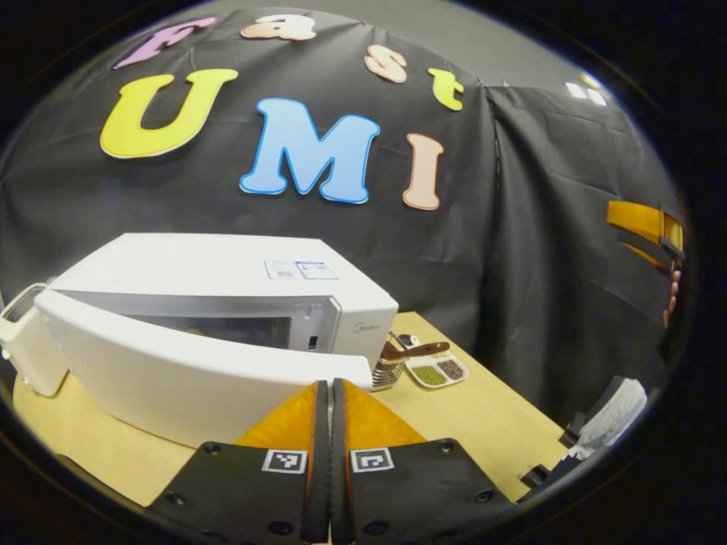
1. Camera distance of the wooden table @ (458, 416), in inches?
~15.8 inches
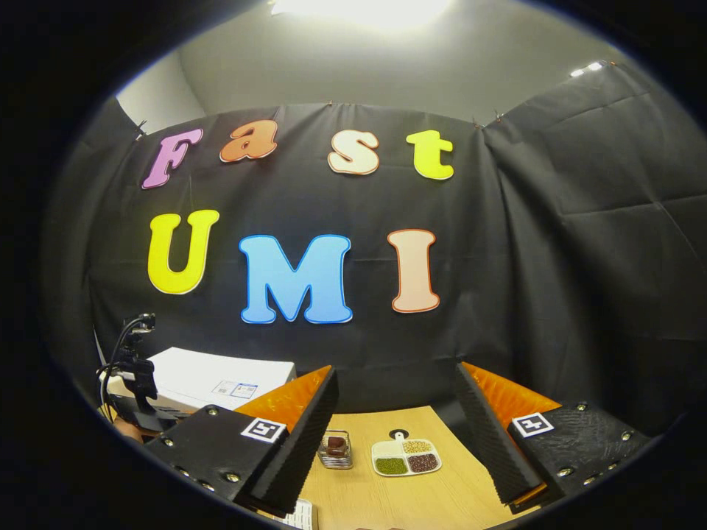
2. Camera distance of the spot at (336, 432), in inches?
~16.8 inches
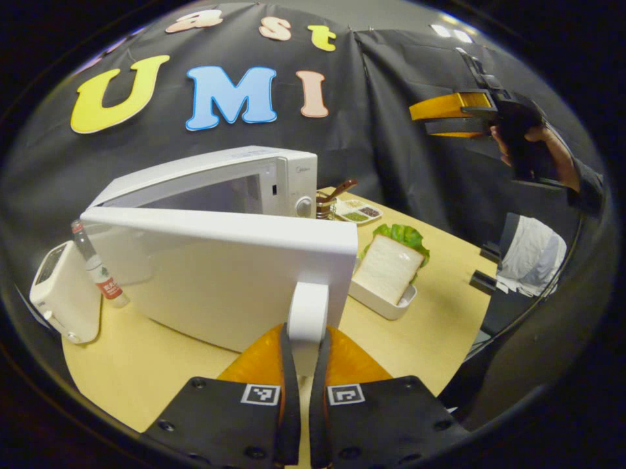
3. Camera distance of the spot at (365, 286), in inches?
~14.9 inches
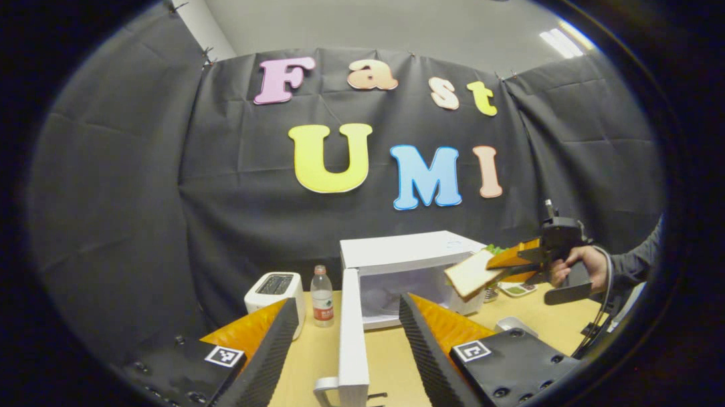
4. Camera distance of the pale wooden table @ (318, 363), in inches?
~15.3 inches
